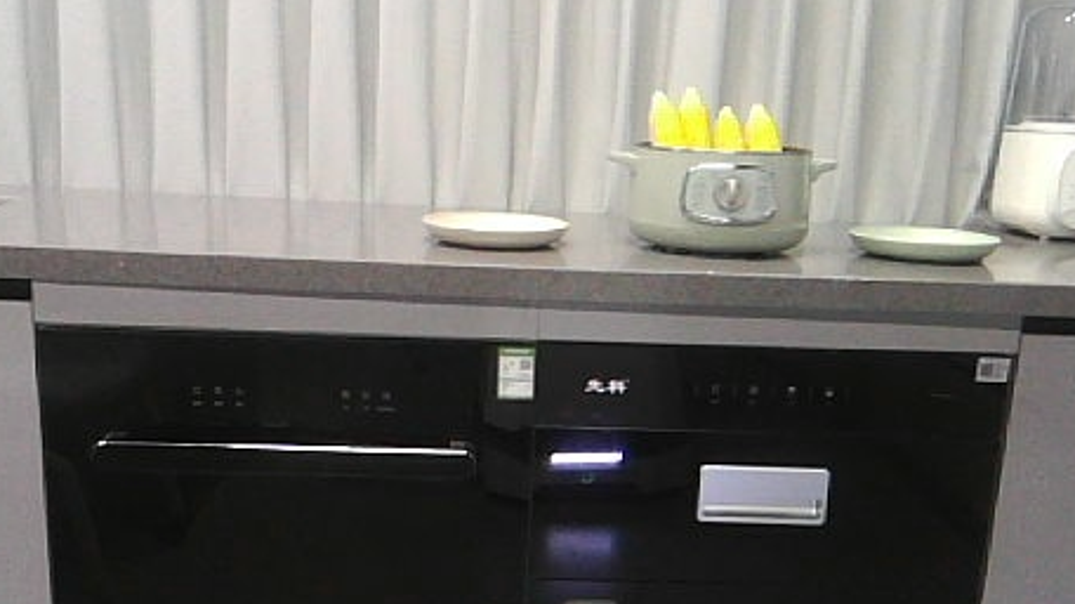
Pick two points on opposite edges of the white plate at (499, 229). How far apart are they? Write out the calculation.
True size: about 17.6 cm
Endpoints: (425, 225), (561, 234)
Apparent size = sqrt((561 - 425)^2 + (234 - 225)^2) = 136 px
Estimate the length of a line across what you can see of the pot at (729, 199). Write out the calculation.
True size: about 22.8 cm
Endpoints: (629, 198), (806, 201)
Apparent size = sqrt((806 - 629)^2 + (201 - 198)^2) = 177 px
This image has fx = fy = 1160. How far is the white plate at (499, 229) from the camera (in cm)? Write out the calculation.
Distance from the camera = focal length * true size / apparent size = 1160 * 17.6 / 136 = 150.1 cm
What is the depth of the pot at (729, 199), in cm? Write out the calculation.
Distance from the camera = focal length * true size / apparent size = 1160 * 22.8 / 177 = 149.4 cm
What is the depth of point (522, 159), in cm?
196.9
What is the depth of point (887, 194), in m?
2.008
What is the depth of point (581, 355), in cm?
140.7
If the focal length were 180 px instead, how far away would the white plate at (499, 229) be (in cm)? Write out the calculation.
Distance from the camera = focal length * true size / apparent size = 180 * 17.6 / 136 = 23.3 cm
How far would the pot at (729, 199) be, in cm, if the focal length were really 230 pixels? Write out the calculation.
Distance from the camera = focal length * true size / apparent size = 230 * 22.8 / 177 = 29.6 cm
